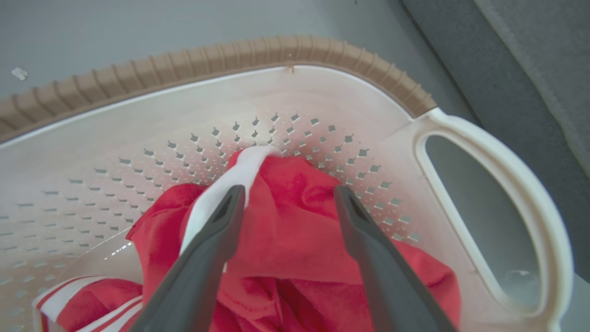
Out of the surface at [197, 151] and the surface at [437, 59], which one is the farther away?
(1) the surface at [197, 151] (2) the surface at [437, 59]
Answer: (2)
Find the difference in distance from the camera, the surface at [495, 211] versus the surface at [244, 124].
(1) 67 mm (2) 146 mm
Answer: (2)
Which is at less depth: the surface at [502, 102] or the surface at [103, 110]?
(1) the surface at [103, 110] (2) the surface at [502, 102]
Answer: (1)
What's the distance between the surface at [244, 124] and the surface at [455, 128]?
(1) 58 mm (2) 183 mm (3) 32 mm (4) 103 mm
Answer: (4)
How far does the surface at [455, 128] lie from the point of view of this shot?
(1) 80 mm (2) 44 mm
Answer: (1)
